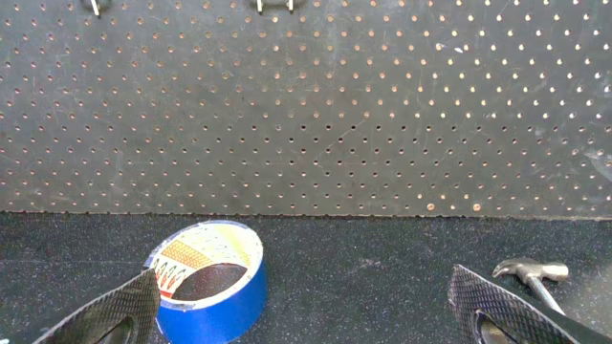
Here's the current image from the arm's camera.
Relative to the gripper's current aim, how far over and up or down is the hammer located at (532,270) (mm)? No need to be exact. right 197, down 129
How far forward until the jaws are level with the pegboard located at (356,108) (mm)? No need to be exact. Leave out the unit. 236
How far away along the pointing direction is the hammer located at (532,270) from the gripper fingertips (mm)? No need to be exact. Leave out the unit. 130
Distance the end effector must still advance to draw level with the tape roll located at (211,319) (mm)? No need to be exact. Leave out the unit. 67
right shift needed to reach the pegboard located at (356,108)? Answer yes or no. Yes.
What move in the plane at right angles to the fingers makes the tool tip face the tape roll located at (211,319) head-on (mm)? No need to be exact. left 65, down 116
